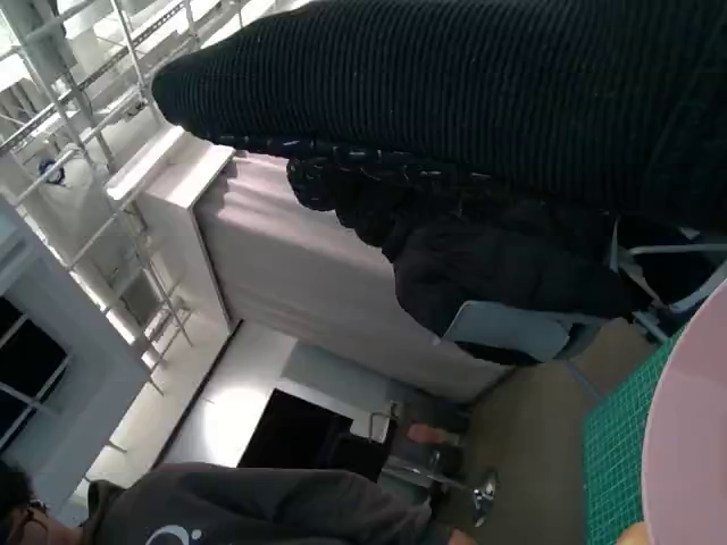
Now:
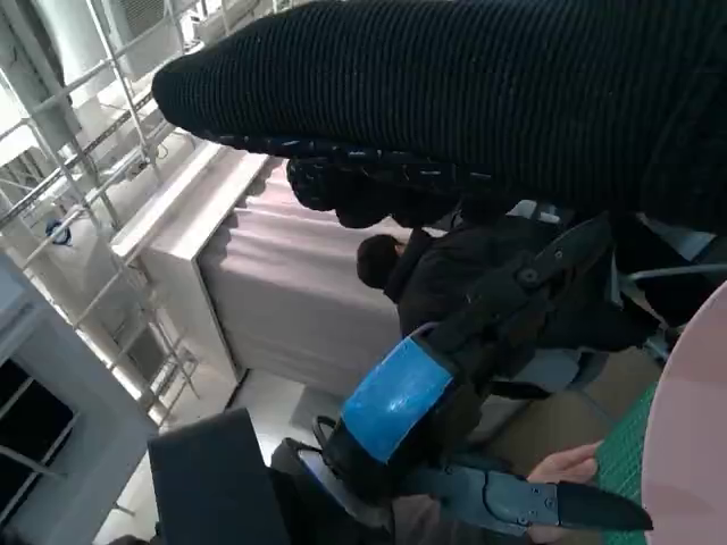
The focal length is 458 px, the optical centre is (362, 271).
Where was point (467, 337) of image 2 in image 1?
moved
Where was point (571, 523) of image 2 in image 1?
moved
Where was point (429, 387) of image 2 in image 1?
moved
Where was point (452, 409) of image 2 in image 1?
moved
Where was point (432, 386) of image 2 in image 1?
moved
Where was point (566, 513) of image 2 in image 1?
moved
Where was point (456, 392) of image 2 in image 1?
moved
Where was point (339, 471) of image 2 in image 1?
moved
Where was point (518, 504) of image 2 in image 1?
moved
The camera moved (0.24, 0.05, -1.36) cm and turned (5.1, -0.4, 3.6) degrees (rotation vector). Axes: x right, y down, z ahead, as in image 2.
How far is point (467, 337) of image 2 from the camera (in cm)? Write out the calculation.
In image 1: it moved, so can't triangulate
Depth by eye ≈ 19.2 cm
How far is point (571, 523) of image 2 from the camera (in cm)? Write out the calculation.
In image 1: it moved, so can't triangulate
Depth by eye ≈ 19.0 cm
